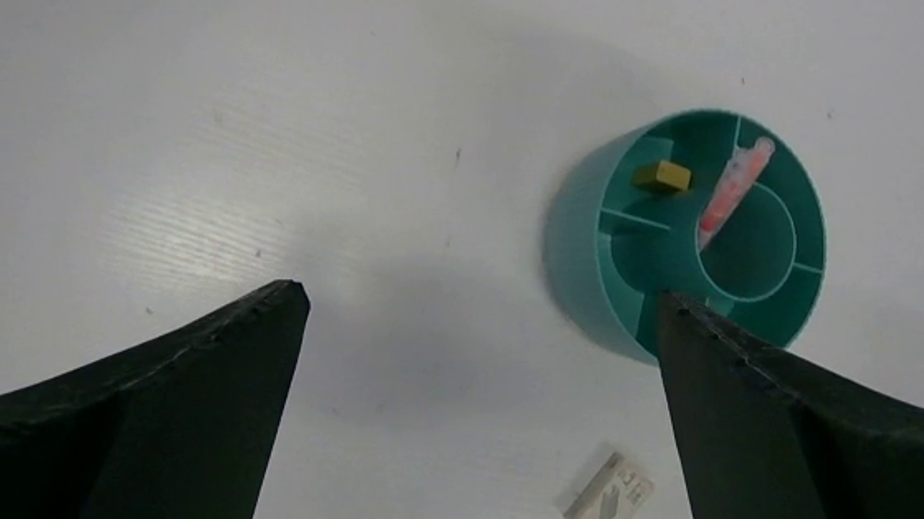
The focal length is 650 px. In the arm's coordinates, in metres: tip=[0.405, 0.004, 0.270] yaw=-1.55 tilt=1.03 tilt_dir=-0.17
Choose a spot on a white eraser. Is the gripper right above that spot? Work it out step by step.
White eraser: pixel (619, 490)
Spot straight below the gripper: (363, 301)
Gap right in the image ≈ 0.164 m
Gap up in the image ≈ -0.118 m
Image right, in the arm's axes = (cos(yaw), sin(yaw)) = (cos(-1.55), sin(-1.55)) = (0.021, -1.000)
Image up, in the arm's axes = (-sin(yaw), cos(yaw)) = (1.000, 0.021)
Move = gap right × image right + gap up × image up = 0.164 × (0.021, -1.000) + (-0.118) × (1.000, 0.021) = (-0.115, -0.166) m
Target = tip + move = (0.405, 0.004) + (-0.115, -0.166) = (0.290, -0.162) m
Length of the move = √((-0.115)² + (-0.166)²) = 0.202 m
Lined up (within 0.02 m)? 0.202 ≥ 0.02, so no
